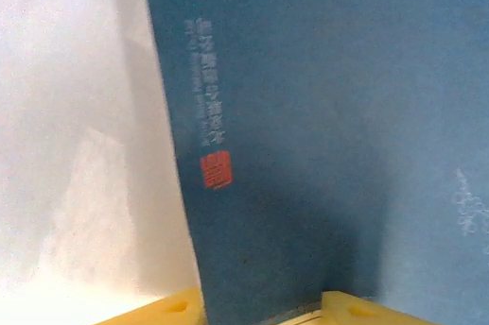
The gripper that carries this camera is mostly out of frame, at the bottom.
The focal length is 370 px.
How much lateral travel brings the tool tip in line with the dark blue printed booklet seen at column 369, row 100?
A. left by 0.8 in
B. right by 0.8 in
B
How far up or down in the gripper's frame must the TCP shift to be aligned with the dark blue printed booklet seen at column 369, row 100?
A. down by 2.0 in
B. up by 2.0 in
B
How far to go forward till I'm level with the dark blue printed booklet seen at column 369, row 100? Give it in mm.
11 mm
